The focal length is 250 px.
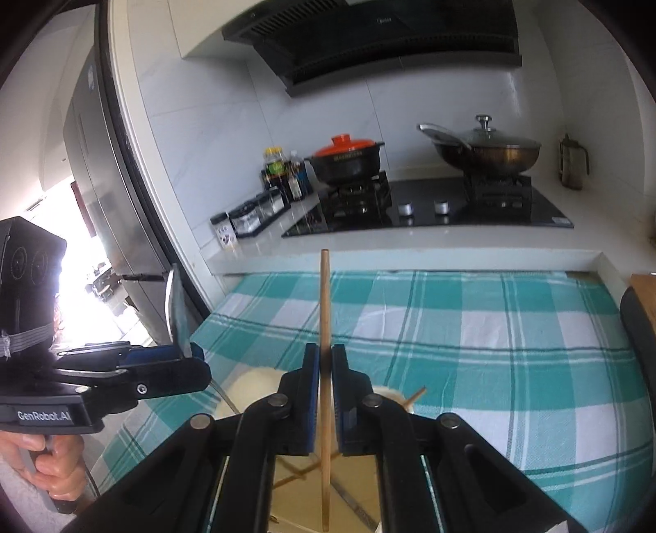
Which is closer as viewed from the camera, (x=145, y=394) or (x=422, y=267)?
(x=145, y=394)

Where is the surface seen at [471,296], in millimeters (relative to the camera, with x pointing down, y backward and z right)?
(22, -374, 252)

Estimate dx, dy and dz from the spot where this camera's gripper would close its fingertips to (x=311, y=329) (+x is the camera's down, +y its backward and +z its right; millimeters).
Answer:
(42, -305, -21)

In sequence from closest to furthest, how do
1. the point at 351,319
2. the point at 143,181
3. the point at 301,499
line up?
the point at 301,499, the point at 351,319, the point at 143,181

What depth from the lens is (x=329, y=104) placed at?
0.818 metres

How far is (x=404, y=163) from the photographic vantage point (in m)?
0.864

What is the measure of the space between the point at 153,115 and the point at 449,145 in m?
0.811

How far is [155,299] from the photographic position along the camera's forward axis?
3.310 feet

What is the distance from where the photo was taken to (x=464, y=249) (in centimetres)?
40.2

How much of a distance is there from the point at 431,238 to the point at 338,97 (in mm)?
734

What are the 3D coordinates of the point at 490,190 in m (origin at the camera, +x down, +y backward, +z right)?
(-0.237, -0.504, 0.425)

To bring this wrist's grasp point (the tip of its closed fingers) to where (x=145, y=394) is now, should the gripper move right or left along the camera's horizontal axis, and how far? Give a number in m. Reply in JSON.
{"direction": "left", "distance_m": 0.087}

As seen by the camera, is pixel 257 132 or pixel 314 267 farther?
pixel 257 132

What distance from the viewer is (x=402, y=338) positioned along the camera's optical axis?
14.09 inches

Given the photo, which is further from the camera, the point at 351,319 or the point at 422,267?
the point at 422,267

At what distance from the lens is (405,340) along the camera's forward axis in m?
0.353

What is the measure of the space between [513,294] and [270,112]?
1.111m

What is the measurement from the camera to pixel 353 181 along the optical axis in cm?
68.1

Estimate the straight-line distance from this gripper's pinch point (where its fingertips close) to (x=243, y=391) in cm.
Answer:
12.9

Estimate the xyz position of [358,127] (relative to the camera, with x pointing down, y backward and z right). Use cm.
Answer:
(-60.8, -83.9, 14.0)

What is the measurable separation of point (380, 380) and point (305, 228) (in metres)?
0.467

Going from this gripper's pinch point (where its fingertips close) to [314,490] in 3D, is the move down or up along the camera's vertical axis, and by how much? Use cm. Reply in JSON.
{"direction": "down", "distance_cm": 18.0}

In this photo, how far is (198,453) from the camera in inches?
2.01

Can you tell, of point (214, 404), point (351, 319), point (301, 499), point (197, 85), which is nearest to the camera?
point (301, 499)

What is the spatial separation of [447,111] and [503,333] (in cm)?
80.6

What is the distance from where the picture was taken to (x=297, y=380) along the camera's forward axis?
0.092 metres

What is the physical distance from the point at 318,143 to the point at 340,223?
52.7 centimetres
